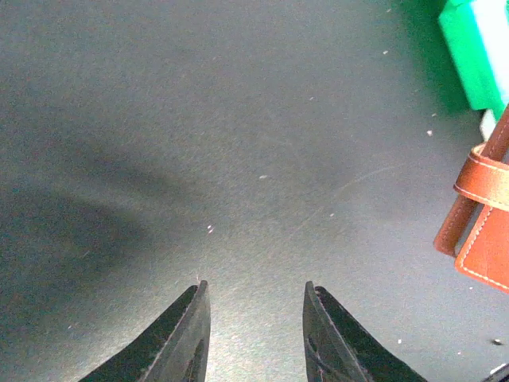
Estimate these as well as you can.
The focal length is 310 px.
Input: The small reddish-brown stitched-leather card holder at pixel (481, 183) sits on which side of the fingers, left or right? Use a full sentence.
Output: In the photo, the small reddish-brown stitched-leather card holder at pixel (481, 183) is found to the right of the gripper.
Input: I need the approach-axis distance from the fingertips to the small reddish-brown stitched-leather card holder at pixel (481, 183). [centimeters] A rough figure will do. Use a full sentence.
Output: In the gripper's forward direction, the gap from the tips to the small reddish-brown stitched-leather card holder at pixel (481, 183) measures 7 centimeters.
